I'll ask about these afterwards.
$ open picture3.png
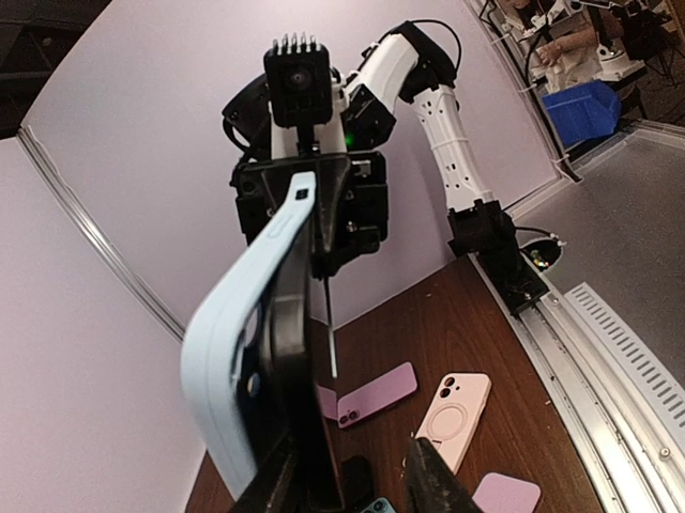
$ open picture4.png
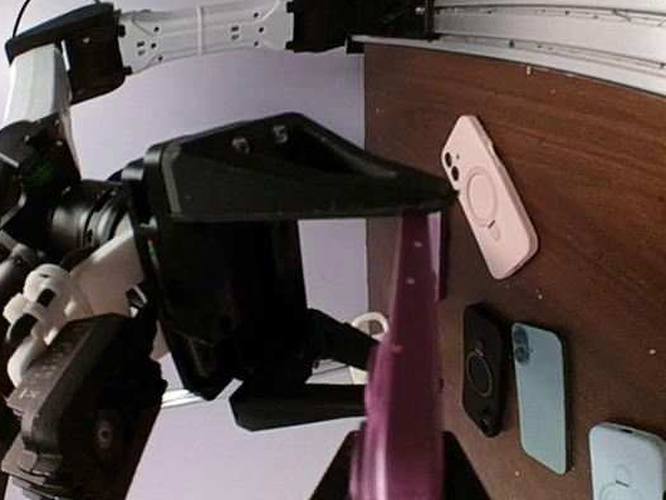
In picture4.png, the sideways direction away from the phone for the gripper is left.
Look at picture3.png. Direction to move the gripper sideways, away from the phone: left.
